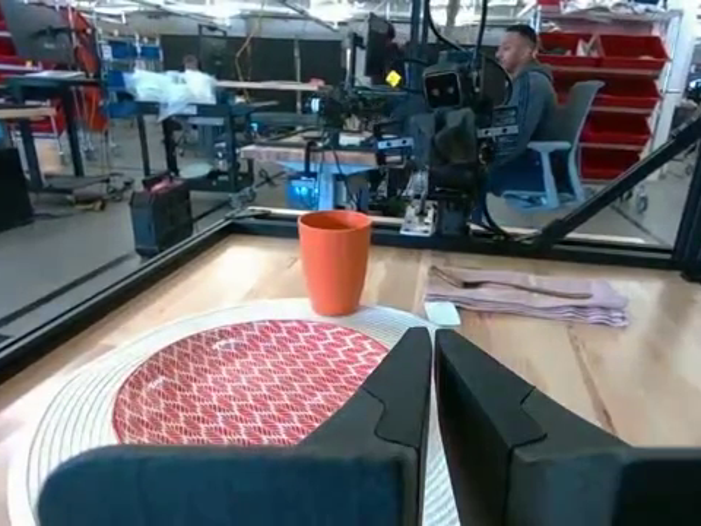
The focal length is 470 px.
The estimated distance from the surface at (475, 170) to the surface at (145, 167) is 4.66 metres.
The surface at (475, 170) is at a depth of 0.70 metres.
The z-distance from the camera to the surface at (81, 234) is 3.82 metres.
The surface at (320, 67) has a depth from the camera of 4.41 metres.
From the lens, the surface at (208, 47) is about 4.36 metres away.
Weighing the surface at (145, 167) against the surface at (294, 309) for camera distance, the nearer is the surface at (294, 309).
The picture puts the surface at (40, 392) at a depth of 0.41 metres.
